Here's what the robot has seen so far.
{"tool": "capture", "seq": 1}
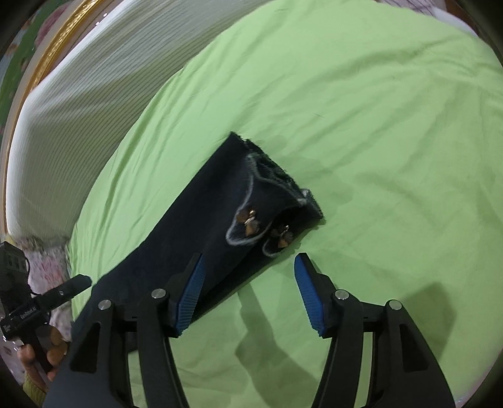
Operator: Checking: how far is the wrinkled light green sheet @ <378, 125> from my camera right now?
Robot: Approx. 11.8cm
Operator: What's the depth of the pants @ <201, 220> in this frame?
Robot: Approx. 16.4cm
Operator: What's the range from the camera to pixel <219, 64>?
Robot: Approx. 26.6cm
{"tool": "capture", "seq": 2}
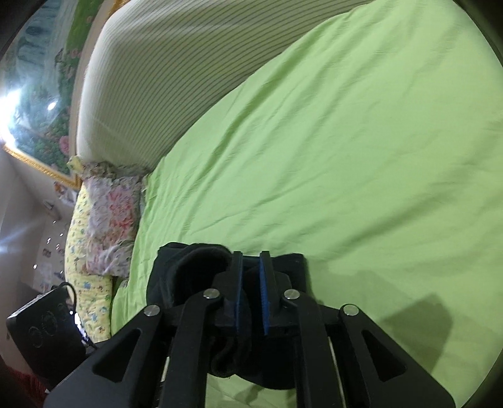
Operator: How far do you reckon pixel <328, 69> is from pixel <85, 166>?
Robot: Approx. 80.4cm
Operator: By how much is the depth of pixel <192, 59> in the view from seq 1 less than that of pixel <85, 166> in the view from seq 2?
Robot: 21.2cm
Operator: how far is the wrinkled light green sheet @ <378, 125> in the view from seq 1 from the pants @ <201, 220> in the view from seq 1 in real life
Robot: Approx. 16.7cm
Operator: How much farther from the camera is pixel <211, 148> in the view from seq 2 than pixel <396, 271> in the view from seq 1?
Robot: 25.5cm
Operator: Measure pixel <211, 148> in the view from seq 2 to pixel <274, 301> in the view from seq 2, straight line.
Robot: Approx. 31.2cm
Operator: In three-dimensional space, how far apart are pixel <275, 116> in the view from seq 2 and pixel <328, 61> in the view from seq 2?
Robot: Approx. 11.9cm
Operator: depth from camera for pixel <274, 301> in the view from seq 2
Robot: Approx. 7.9cm
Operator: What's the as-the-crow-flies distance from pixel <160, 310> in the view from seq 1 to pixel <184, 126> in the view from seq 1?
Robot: Approx. 25.6cm
